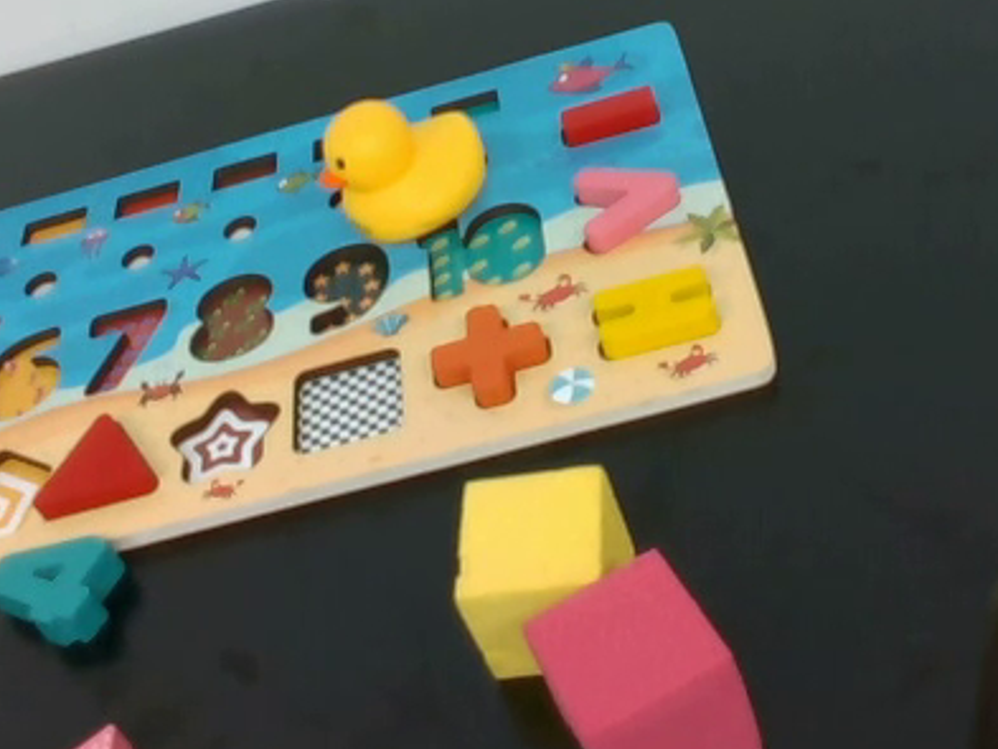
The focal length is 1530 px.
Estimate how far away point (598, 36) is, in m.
0.514
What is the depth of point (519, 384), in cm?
39.9
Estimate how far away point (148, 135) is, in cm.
54.7
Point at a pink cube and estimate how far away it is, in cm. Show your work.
Location: (646, 684)
Edges: (571, 731), (725, 641)
Size in the image = sqrt((725 - 571)^2 + (731 - 641)^2) = 178 px
Real size ≈ 3.4 cm
Distance = focal length * real size / size in the image = 1530 * 3.4 / 178 = 29.2 cm
